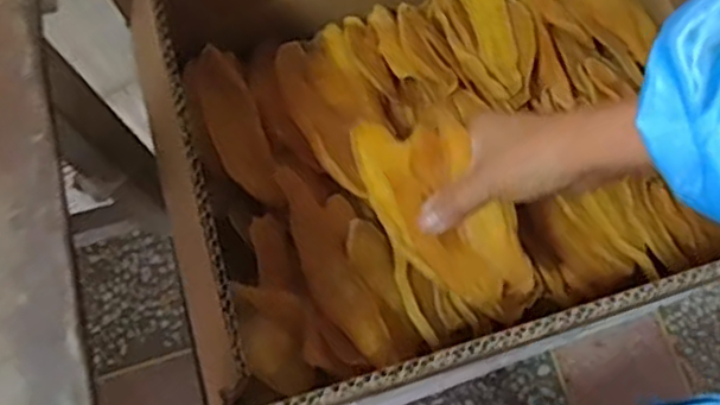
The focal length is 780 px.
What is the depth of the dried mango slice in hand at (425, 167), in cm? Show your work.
Edge pixels: (378, 123), (485, 311)
Real span ≈ 13.9 cm
Span in the image = √((485 − 378)² + (311 − 123)²) = 216 px
Distance = focal length × real span ÷ span in the image = 780 × 13.9 ÷ 216 = 50.2 cm
